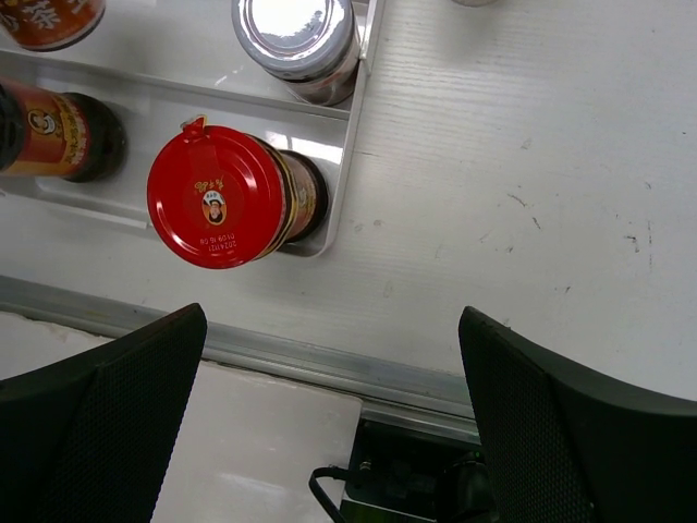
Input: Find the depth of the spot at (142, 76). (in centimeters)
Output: 31.8 cm.
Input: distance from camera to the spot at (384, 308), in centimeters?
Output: About 33.4 cm from the camera.
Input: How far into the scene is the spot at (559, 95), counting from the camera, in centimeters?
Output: Roughly 29.1 cm from the viewpoint.
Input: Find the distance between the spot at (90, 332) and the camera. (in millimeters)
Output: That's 375 mm.
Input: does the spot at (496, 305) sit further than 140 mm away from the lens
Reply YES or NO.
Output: YES
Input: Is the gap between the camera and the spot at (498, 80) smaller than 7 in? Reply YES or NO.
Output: NO
